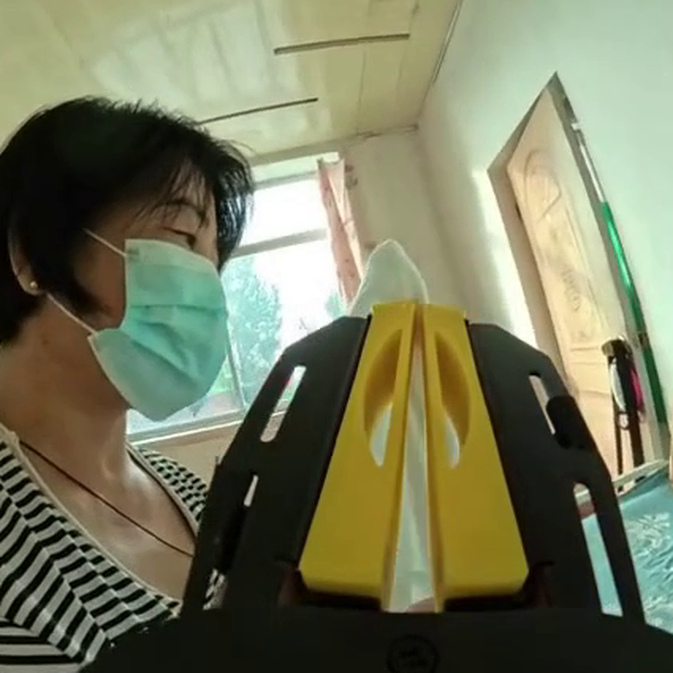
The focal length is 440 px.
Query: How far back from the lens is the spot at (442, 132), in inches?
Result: 137.9
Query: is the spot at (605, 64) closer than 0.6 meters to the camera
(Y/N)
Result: N
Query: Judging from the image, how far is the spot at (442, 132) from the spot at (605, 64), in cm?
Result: 224.4
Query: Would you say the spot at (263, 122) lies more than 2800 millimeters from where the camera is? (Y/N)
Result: Y
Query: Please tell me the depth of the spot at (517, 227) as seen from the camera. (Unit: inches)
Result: 107.7
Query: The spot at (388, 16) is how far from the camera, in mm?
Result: 2472
